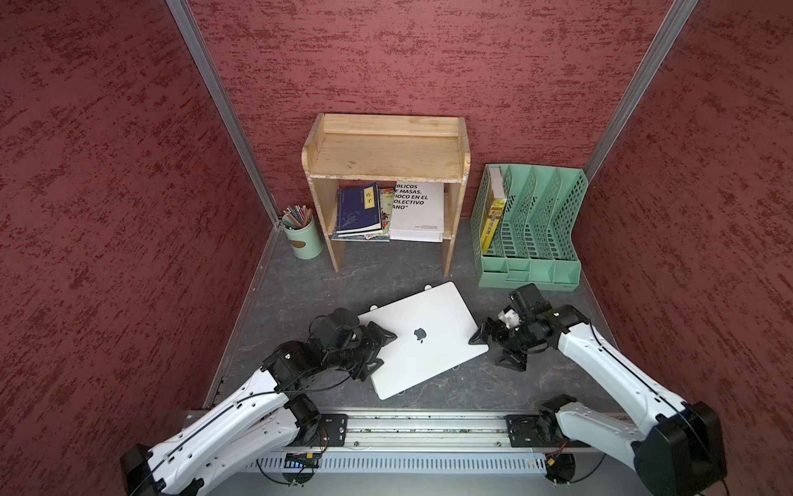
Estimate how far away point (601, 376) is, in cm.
49.4
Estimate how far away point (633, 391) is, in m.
0.448
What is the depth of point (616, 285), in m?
0.963
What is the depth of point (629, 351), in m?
0.909
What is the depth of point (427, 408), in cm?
80.0
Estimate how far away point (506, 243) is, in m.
1.154
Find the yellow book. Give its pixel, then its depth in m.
(487, 237), 1.048 m
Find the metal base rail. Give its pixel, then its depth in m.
(331, 442), 0.737 m
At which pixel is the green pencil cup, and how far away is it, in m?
(309, 246), 1.066 m
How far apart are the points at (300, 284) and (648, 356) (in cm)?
107.5
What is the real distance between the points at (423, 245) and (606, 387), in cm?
74.7
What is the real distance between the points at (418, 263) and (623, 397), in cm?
71.5
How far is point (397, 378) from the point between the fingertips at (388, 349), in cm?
7.5
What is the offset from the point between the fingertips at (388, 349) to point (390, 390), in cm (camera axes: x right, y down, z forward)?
0.7, 9.6, -1.2
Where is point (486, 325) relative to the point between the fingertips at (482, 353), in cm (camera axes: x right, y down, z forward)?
-0.4, -8.6, -5.5
